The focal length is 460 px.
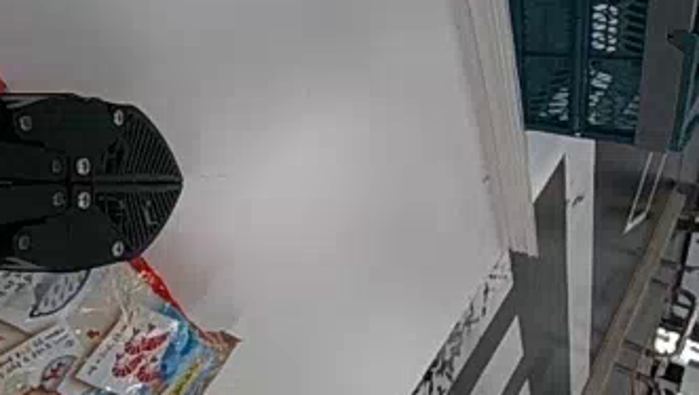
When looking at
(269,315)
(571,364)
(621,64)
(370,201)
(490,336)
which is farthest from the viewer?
(571,364)

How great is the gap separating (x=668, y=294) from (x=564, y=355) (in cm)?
391.7

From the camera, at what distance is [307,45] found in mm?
290

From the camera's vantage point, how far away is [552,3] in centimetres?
44.0

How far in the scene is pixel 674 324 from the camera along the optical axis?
797.1 centimetres

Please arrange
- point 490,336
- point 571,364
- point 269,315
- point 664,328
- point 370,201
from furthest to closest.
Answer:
point 664,328 → point 571,364 → point 490,336 → point 370,201 → point 269,315

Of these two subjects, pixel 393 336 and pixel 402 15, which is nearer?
pixel 402 15

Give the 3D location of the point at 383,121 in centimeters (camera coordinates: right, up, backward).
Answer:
(2.6, 6.1, -36.8)

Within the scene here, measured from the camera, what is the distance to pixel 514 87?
0.43m

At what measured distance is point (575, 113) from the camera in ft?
1.61

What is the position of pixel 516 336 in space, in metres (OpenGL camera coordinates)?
(1.158, -0.974, -3.326)

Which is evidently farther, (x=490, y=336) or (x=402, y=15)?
(x=490, y=336)

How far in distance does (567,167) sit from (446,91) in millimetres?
3104

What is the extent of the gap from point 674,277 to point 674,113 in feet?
27.56

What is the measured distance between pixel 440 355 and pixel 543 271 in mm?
1371

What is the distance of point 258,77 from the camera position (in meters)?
0.27

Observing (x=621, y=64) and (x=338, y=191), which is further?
(x=621, y=64)

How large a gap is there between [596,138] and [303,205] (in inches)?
13.72

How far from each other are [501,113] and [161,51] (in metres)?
0.34

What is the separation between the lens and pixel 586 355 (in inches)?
213.31

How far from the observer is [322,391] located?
1.301ft

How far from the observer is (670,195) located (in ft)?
23.65

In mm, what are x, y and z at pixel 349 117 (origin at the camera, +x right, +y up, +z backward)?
(-1, 59, -337)
